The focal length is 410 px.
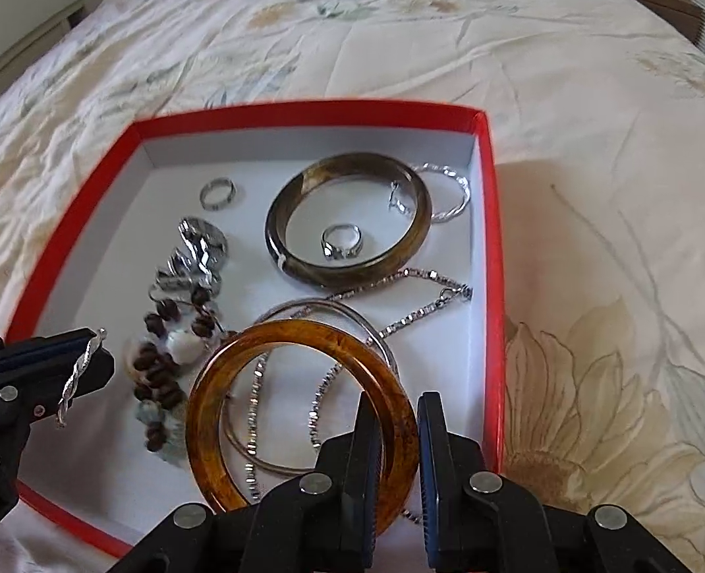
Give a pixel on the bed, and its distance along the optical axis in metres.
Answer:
(619, 128), 0.184 metres

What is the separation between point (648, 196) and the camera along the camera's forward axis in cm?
15.6

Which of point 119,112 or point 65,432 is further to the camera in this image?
point 119,112

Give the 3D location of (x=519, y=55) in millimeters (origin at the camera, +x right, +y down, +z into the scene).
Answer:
(116, -171, 244)

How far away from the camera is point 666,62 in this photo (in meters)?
0.235

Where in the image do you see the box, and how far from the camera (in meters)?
(491, 245), 0.133 meters

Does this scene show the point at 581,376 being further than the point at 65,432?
No

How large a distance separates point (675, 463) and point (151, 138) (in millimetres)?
304

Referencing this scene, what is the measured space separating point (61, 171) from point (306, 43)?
0.242 m

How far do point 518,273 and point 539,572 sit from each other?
12.5 centimetres

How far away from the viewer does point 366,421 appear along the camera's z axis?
0.329 ft

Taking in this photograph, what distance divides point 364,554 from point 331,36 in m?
0.373

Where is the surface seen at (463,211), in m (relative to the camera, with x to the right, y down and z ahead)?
(0.051, -0.035, 0.182)

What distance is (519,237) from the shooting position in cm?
16.3

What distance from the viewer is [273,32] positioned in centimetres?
35.8

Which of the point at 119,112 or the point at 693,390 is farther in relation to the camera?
the point at 119,112

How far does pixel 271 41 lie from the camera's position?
33.7cm

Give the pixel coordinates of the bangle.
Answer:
(348, 219)

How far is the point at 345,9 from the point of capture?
0.375m

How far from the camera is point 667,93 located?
200 millimetres
